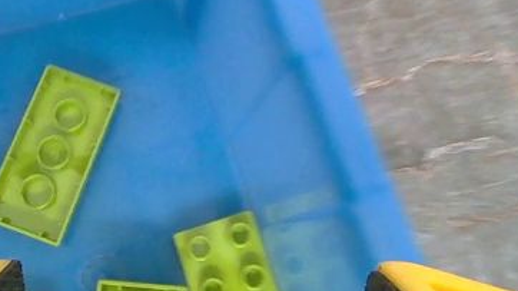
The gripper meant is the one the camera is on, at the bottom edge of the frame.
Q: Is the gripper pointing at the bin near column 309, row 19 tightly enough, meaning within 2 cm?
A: No.
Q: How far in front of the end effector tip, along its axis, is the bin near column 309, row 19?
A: The bin near column 309, row 19: 6.3 cm.
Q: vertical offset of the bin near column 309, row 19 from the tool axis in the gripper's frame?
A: It's 2.5 cm up.
